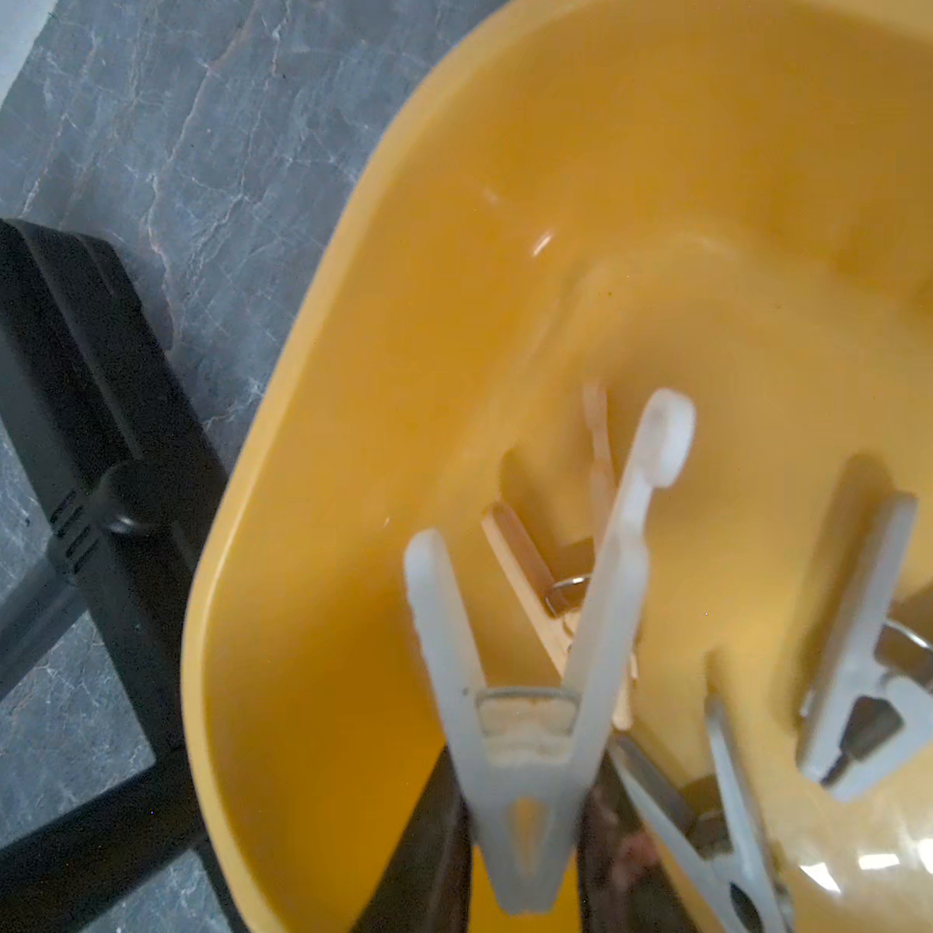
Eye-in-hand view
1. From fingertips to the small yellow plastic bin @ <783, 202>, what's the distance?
10.9 centimeters
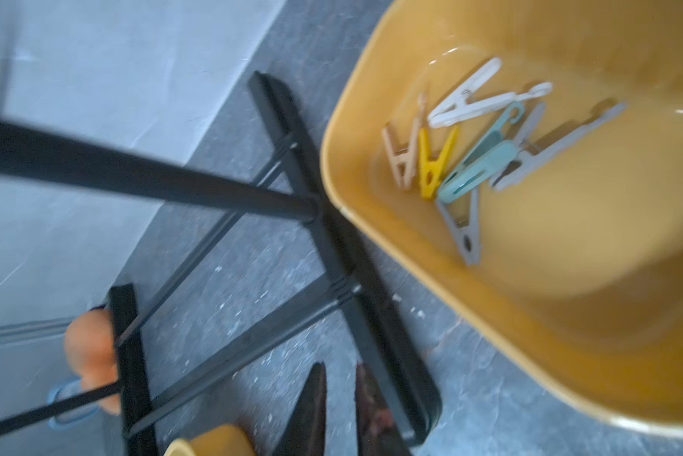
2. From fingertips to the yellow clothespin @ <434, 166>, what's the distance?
16.5 centimeters
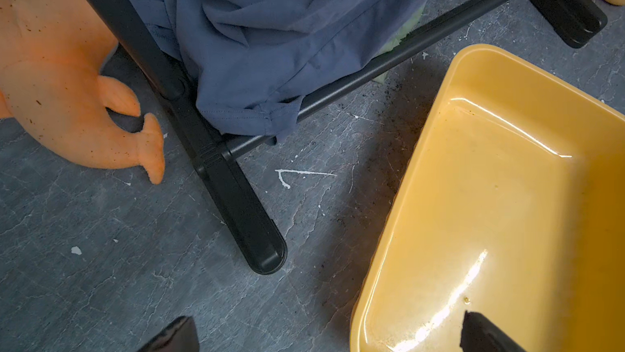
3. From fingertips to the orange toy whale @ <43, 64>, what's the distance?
31.5 centimeters
